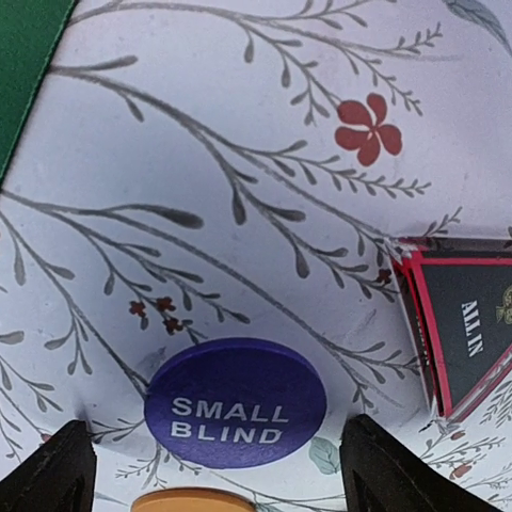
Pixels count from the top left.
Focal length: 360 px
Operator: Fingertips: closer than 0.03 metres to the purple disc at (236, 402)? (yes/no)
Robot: yes
